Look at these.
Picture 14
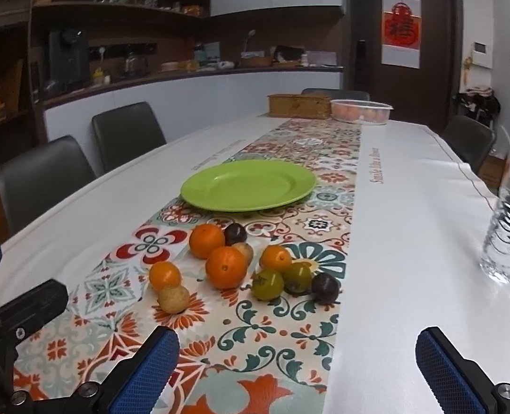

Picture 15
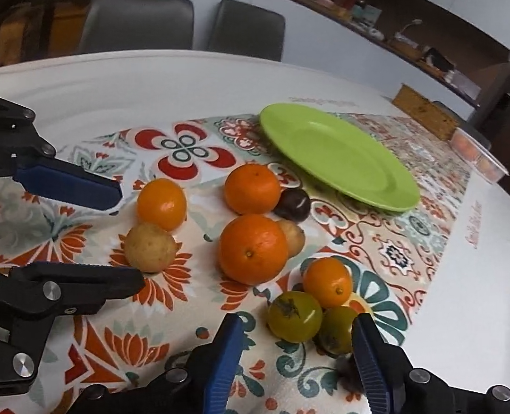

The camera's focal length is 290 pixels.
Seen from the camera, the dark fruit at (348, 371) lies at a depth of 14cm.
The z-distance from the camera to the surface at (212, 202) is 22cm.
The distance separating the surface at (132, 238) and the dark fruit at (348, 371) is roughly 14cm.
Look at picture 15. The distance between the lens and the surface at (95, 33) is 65cm.
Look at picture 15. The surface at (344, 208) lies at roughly 27cm from the camera.
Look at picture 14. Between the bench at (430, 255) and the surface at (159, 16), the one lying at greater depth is the surface at (159, 16).
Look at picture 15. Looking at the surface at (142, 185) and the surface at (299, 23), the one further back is the surface at (299, 23).
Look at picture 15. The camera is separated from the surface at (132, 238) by 15cm.
